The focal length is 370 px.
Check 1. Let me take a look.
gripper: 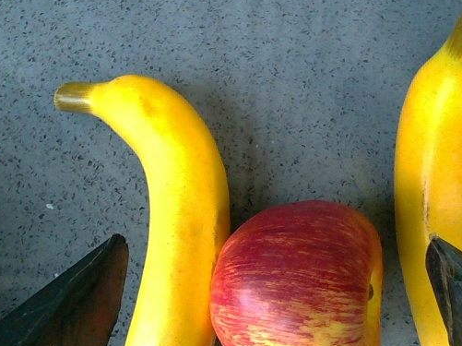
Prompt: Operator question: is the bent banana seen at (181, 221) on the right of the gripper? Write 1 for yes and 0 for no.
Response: 0

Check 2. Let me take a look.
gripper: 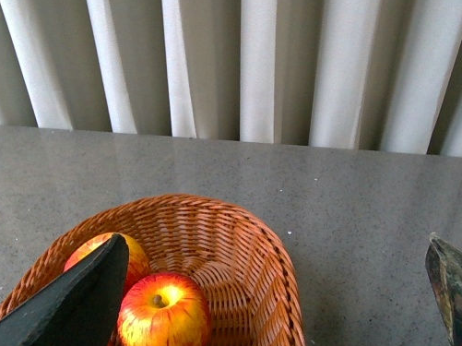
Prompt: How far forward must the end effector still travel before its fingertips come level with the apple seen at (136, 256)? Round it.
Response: 17 cm

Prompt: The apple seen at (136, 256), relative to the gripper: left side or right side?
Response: left

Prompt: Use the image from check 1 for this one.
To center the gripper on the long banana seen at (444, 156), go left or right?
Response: right

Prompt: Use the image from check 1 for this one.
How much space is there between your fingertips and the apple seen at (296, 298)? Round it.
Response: 3 cm

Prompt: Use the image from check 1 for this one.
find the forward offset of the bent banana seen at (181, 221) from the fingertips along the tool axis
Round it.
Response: 5 cm

